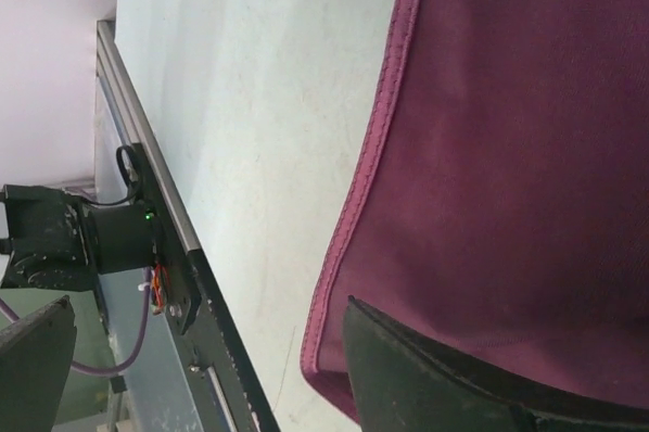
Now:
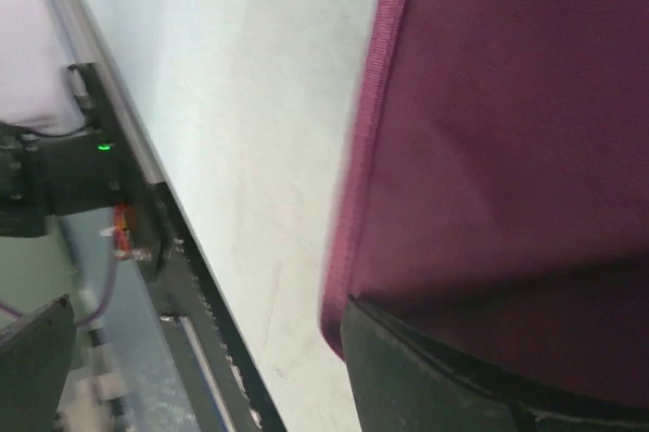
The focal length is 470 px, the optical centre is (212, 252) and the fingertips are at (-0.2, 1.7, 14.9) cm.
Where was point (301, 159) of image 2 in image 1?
[312, 247]
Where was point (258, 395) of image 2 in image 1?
out of view
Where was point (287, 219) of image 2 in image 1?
[301, 293]
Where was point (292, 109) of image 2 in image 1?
[307, 209]
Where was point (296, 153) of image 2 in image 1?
[309, 243]
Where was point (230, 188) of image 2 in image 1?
[256, 262]
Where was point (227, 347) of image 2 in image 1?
[247, 396]
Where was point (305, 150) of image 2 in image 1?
[316, 241]
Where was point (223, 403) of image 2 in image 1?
out of view
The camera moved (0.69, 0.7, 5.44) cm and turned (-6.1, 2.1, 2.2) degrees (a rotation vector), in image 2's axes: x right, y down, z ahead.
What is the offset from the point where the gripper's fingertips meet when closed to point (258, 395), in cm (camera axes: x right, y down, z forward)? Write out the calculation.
In image 1: out of view, so can't triangulate
Depth ≈ 26.8 cm
Right of the camera = (x - centre x) · depth / focal length = (258 - 212) · 26.8 / 470 = 2.6 cm
Down from the camera = (y - centre y) · depth / focal length = (395 - 252) · 26.8 / 470 = 8.2 cm
From the fingertips = (right, down, depth) - fingertips = (2.6, 8.2, 26.8) - (-0.2, 1.7, 14.9) = (2.8, 6.5, 11.9) cm
Would closing now pinch that exact spot? no
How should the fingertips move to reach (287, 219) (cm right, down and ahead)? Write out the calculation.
In image 1: (301, 293)
Lens distortion: small
Corrected for the turn = (301, 293) rotated by (6.1, -2.1, -2.2) degrees = (284, 240)
Shift in y = 240 - 219 = 21 px
Pixels from centre = 240 - 252 = -12 px
Depth = (focal length · move down - pixels from centre · move ahead) / shift = (470 · 0.7 - (-12) · 5.44) / 21 = (329 - (-65.28)) / 21 = 394.28 / 21 = 18.8 cm
Right of the camera = (x - centre x) · depth / focal length = (287 - 212) · 18.8 / 470 = 3.0 cm
Down from the camera = (y - centre y) · depth / focal length = (219 - 252) · 18.8 / 470 = -1.3 cm
From the fingertips = (right, down, depth) - fingertips = (3.0, -1.3, 18.8) - (-0.2, 1.7, 14.9) = (3.2, -3.0, 3.9) cm
Would closing now pinch that exact spot? no
